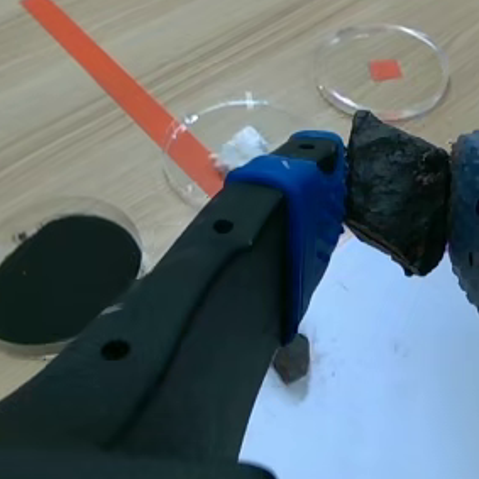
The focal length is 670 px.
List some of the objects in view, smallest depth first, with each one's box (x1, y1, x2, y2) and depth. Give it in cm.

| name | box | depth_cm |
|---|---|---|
| small dark stone | [345, 112, 450, 276] | 14.0 |
| small dark stone | [273, 333, 310, 384] | 29.5 |
| clear petri dish | [162, 96, 303, 206] | 41.1 |
| clear petri dish | [315, 24, 450, 122] | 44.6 |

